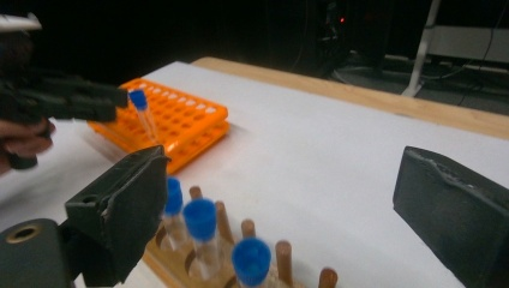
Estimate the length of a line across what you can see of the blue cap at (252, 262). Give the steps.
Actual size ≈ 1.5 cm
Opposite edges: (232, 262), (269, 262)
Size in the image = 269 - 232 = 37 px
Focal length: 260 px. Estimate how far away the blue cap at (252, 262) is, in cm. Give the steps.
Distance from the camera = focal length × actual size / size in the image = 260 × 1.5 / 37 = 10.5 cm
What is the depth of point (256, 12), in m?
1.559
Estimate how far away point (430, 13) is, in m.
1.321
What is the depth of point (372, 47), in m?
1.665
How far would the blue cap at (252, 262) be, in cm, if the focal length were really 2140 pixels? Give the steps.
Distance from the camera = focal length × actual size / size in the image = 2140 × 1.5 / 37 = 86.8 cm
